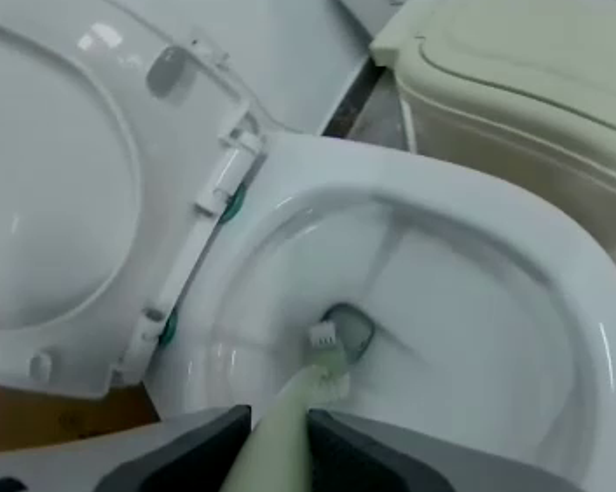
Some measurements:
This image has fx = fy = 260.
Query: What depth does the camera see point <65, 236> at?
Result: Approx. 17.1 centimetres
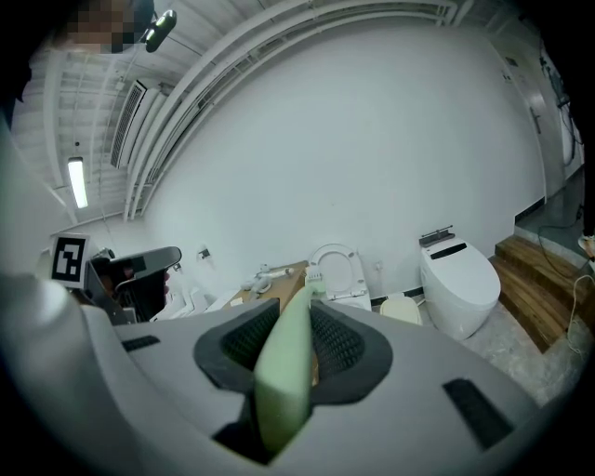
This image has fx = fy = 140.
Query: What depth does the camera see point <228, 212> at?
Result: Approx. 140.3 centimetres
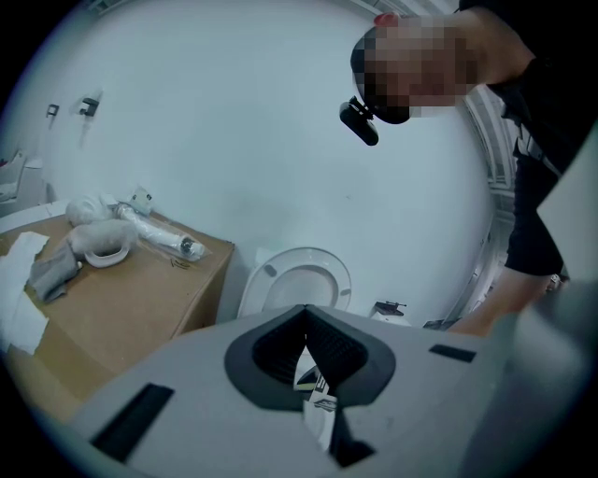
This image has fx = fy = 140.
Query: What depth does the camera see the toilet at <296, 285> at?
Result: Approx. 41.6 centimetres
